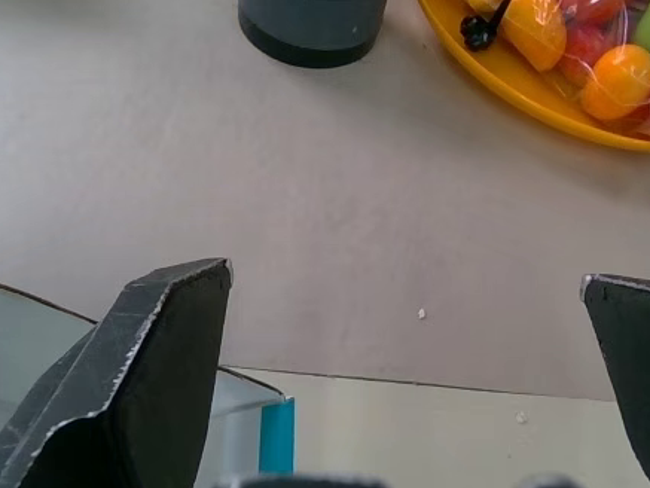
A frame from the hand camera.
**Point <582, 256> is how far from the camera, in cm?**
24.1 centimeters or so.

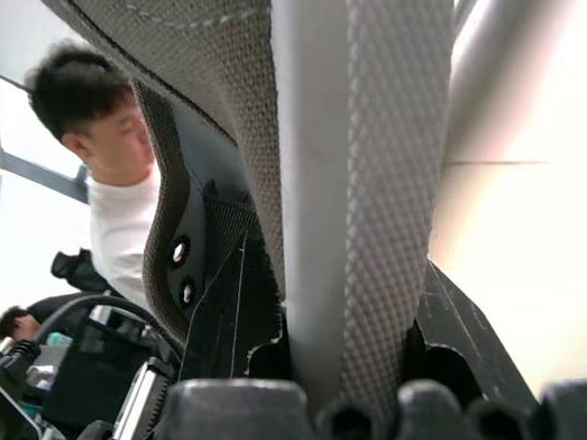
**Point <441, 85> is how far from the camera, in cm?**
6.4 centimeters or so.

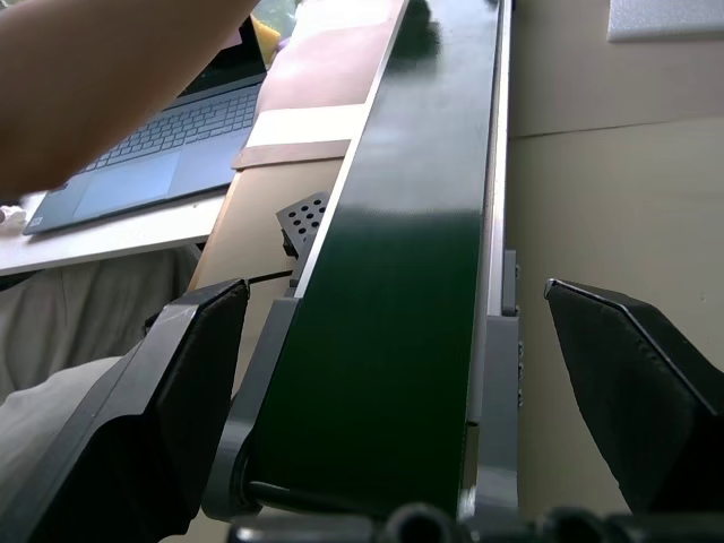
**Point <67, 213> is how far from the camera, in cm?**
59.8 centimeters or so.

